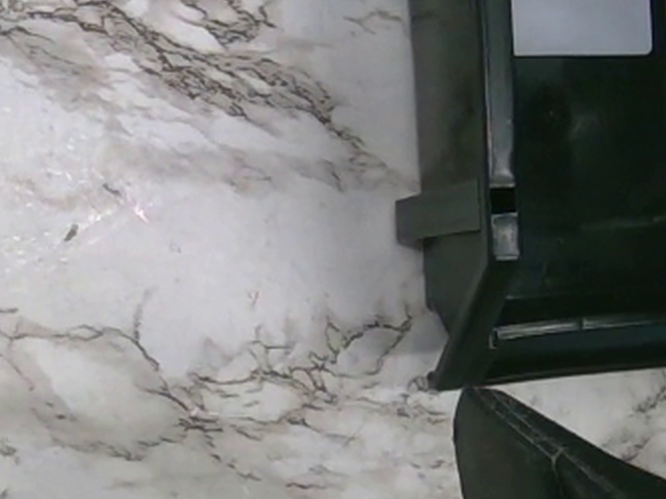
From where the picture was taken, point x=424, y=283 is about 31.1 cm away.
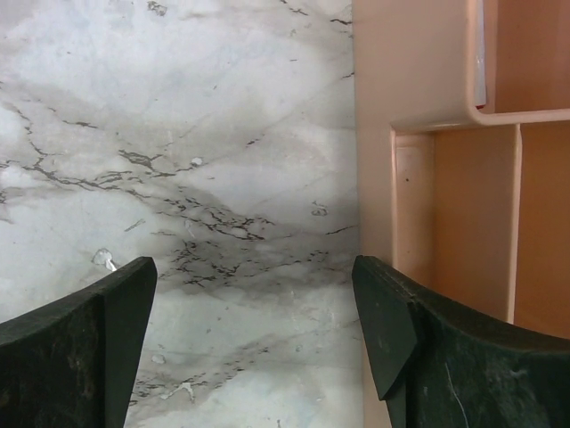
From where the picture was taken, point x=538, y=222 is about 16.2 cm away.
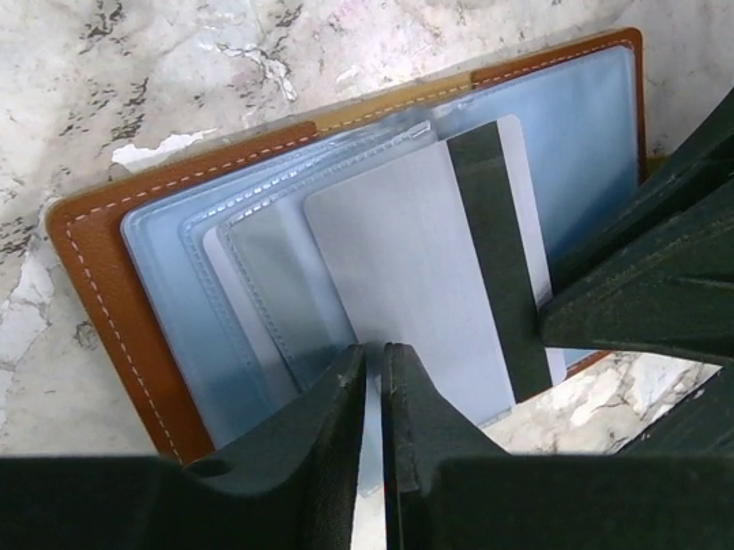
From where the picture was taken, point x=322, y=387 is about 11.1 cm away.
